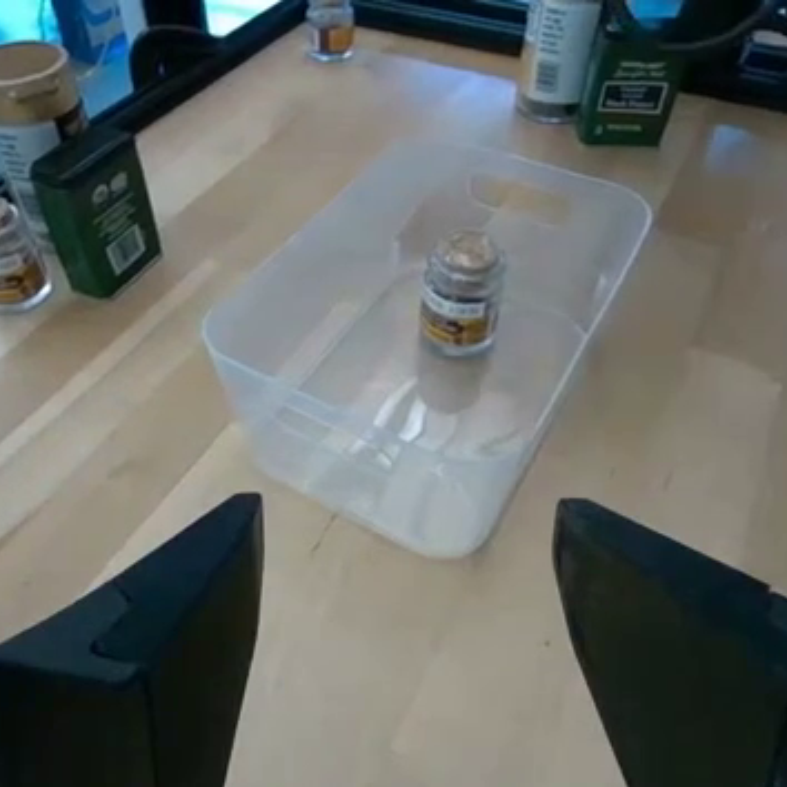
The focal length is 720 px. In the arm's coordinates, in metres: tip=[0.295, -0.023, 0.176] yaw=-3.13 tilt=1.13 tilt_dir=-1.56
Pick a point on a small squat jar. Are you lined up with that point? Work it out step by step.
Small squat jar: at (465, 267)
Where the gripper would land if lowered vertically: below the picture
Error right in the picture ≈ 0.057 m
Error up in the picture ≈ 0.231 m
Picture right, in the arm's axes = (cos(yaw), sin(yaw)) = (cos(-3.13), sin(-3.13)) = (-1.000, -0.012)
Picture up, in the arm's axes = (-sin(yaw), cos(yaw)) = (0.012, -1.000)
Move = error right × picture right + error up × picture up = 0.057 × (-1.000, -0.012) + 0.231 × (0.012, -1.000) = (-0.054, -0.232) m
Goal = tip + move = (0.295, -0.023) + (-0.054, -0.232) = (0.241, -0.255) m
Distance to move = √((-0.054)² + (-0.232)²) = 0.238 m
Lined up (within 0.02 m)? 0.238 ≥ 0.02, so no
